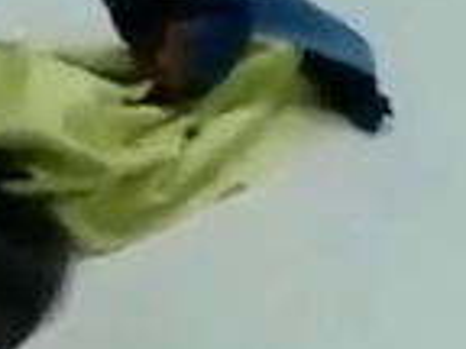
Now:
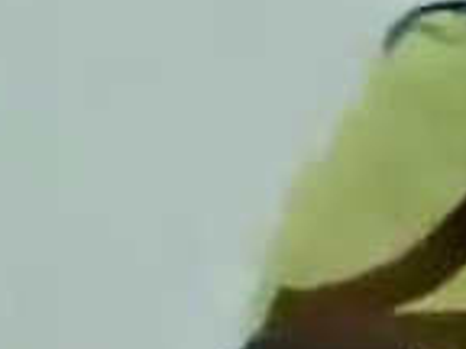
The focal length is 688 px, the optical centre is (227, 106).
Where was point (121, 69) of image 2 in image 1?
[46, 25]
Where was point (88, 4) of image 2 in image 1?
out of view
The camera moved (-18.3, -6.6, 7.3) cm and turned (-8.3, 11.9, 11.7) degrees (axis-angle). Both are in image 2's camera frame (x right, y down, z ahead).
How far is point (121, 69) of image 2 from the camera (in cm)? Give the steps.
Match in image 1: (46, 25)
Lens distortion: too large to triangulate
Depth by eye ~ 35.2 cm
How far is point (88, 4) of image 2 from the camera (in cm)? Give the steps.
Match in image 1: out of view, so can't triangulate
Depth by eye ~ 41.0 cm
